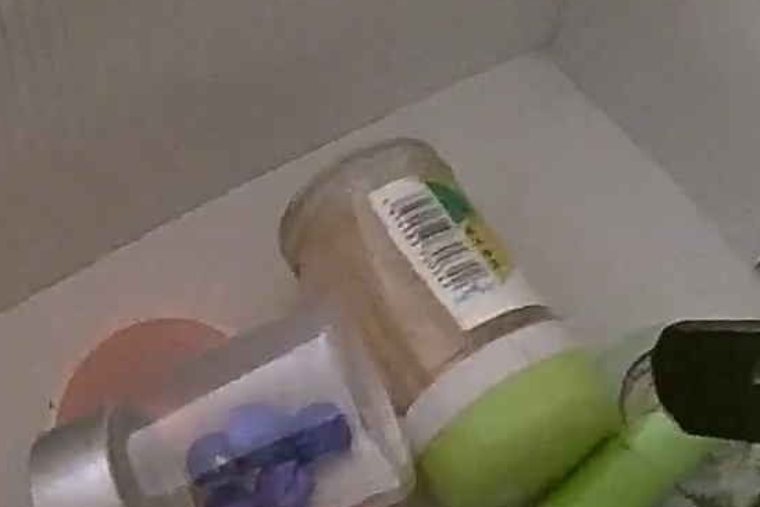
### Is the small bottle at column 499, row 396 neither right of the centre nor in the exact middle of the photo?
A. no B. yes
A

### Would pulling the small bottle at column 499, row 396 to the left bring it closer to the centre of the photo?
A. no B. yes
B

